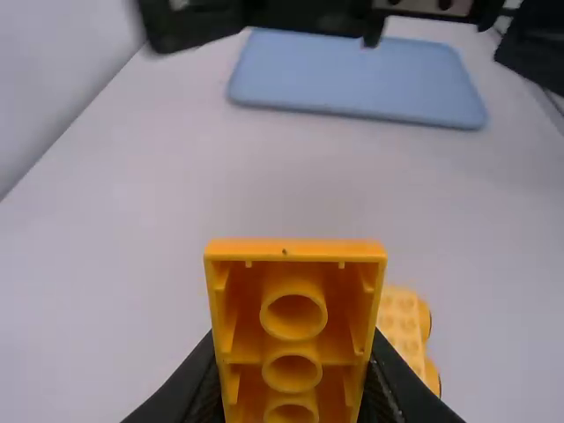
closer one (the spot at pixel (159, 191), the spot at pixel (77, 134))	spot at pixel (159, 191)
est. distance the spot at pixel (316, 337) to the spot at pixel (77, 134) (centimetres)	45.6
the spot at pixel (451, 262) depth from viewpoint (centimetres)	33.0
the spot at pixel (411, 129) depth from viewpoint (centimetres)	47.3
